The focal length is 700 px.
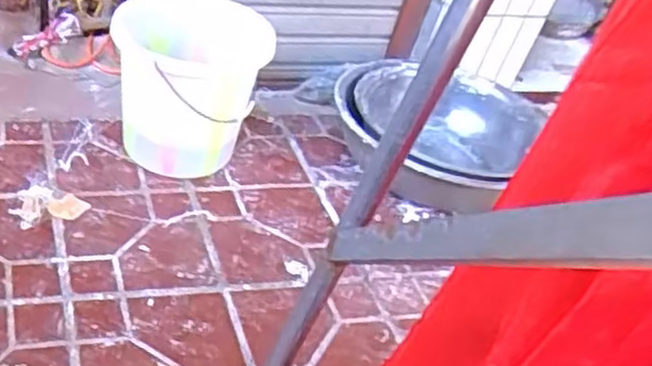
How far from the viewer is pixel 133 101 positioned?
5.041 ft

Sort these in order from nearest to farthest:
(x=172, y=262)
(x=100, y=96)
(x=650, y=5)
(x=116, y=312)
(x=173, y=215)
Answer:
(x=650, y=5) < (x=116, y=312) < (x=172, y=262) < (x=173, y=215) < (x=100, y=96)

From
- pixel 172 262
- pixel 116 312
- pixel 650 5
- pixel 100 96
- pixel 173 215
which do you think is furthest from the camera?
pixel 100 96

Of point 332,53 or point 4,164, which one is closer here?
point 4,164

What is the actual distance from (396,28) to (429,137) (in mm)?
329

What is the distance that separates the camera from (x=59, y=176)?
152.8 centimetres

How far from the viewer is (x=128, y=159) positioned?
5.447 ft

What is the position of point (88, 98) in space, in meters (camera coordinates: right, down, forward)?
(-0.672, -0.245, 1.924)

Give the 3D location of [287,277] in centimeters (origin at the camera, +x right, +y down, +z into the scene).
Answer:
(-8.5, 19.3, 145.3)

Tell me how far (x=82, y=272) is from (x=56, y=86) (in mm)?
786

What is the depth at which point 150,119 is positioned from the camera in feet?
5.021

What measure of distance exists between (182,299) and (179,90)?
1.397 ft

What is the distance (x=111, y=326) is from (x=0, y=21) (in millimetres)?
1443

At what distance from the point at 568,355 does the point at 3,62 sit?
1.923m

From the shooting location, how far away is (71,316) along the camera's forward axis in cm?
124.3

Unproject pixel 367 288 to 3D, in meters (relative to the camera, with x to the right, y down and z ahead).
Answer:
(0.076, 0.219, 1.501)

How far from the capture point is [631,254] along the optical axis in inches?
12.21

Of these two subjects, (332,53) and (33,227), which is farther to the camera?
(332,53)

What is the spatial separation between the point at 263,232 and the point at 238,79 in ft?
1.124

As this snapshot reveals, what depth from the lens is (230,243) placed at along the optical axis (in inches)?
59.36

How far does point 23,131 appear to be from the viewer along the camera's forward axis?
5.399ft

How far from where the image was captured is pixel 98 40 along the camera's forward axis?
2.101 m

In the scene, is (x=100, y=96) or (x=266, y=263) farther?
(x=100, y=96)
